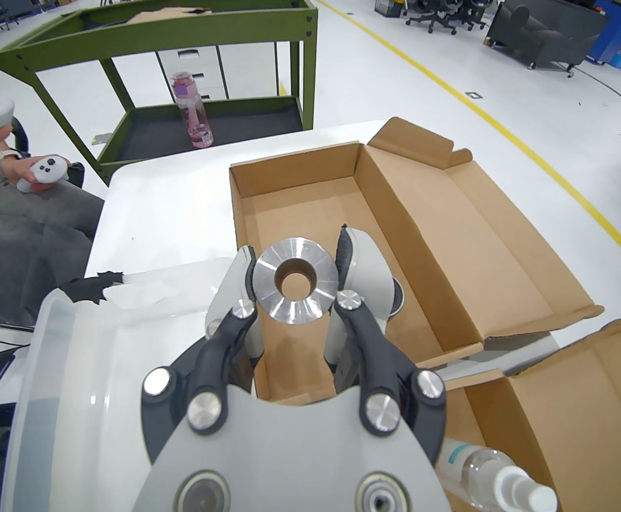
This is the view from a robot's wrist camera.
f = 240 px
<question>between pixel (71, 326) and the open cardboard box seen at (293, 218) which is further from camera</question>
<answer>The open cardboard box seen at (293, 218)</answer>
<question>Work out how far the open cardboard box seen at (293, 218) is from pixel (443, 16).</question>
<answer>Roughly 466.4 cm</answer>
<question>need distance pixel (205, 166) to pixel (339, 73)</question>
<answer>Roughly 222.6 cm</answer>
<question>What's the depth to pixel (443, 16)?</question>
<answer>Roughly 299.9 cm</answer>
